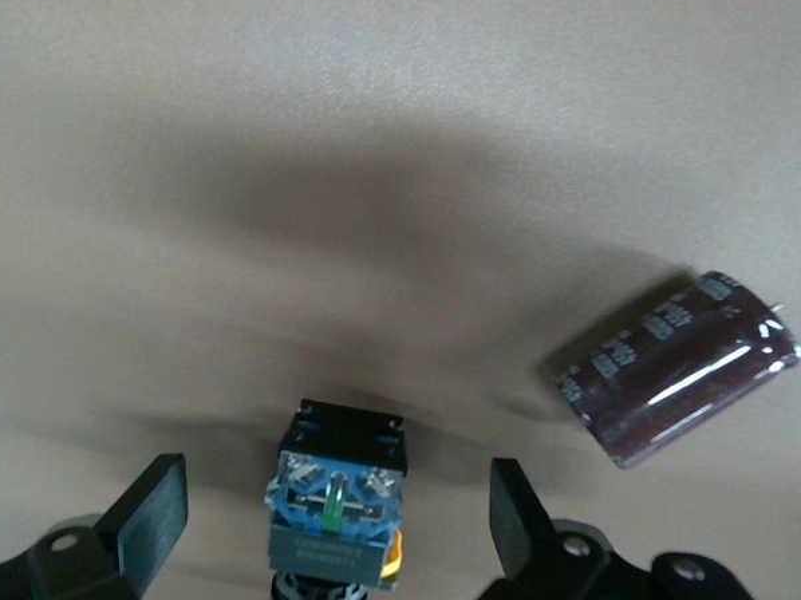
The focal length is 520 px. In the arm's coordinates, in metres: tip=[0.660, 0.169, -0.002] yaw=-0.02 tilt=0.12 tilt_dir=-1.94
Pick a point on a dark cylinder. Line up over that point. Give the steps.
Dark cylinder: pixel (711, 342)
Going straight down, the gripper lands at: (342, 469)
Error right in the picture ~ 0.095 m
Error up in the picture ~ 0.051 m
Picture right, in the arm's axes = (cos(yaw), sin(yaw)) = (cos(-0.02), sin(-0.02)) = (1.000, -0.020)
Picture up, in the arm's axes = (-sin(yaw), cos(yaw)) = (0.020, 1.000)
Move = error right * picture right + error up * picture up = 0.095 * (1.000, -0.020) + 0.051 * (0.020, 1.000) = (0.096, 0.049) m
Target = tip + move = (0.660, 0.169) + (0.096, 0.049) = (0.756, 0.218) m
Distance to move = sqrt(0.096**2 + 0.049**2) = 0.108 m
Lined up before moving (within 0.02 m)? 0.108 >= 0.02, so no
